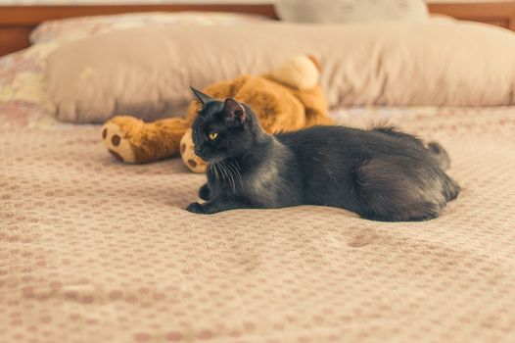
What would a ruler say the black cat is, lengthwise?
43 cm.
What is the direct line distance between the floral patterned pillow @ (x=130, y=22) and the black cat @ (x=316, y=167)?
94 cm.
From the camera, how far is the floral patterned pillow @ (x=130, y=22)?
246 cm.
